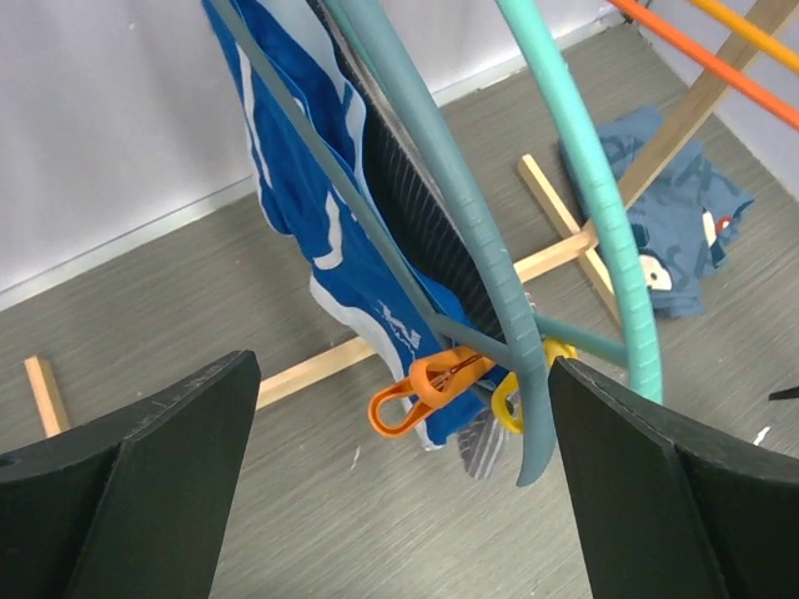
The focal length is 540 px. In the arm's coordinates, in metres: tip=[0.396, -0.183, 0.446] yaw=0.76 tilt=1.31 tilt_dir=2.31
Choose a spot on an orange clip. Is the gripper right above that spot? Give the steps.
Orange clip: at (443, 373)
Going straight down, the gripper lands at: (364, 502)
Gap right in the image ~ 0.020 m
Gap up in the image ~ 0.014 m
Image right, in the arm's axes = (cos(yaw), sin(yaw)) = (cos(0.76), sin(0.76)) = (0.725, 0.689)
Image up, in the arm's axes = (-sin(yaw), cos(yaw)) = (-0.689, 0.725)
Move = gap right * image right + gap up * image up = 0.020 * (0.725, 0.689) + 0.014 * (-0.689, 0.725) = (0.005, 0.024) m
New position = tip + move = (0.396, -0.183) + (0.005, 0.024) = (0.401, -0.159) m
Distance to move = sqrt(0.005**2 + 0.024**2) = 0.025 m
Lined up (within 0.02 m)? 0.025 >= 0.02, so no
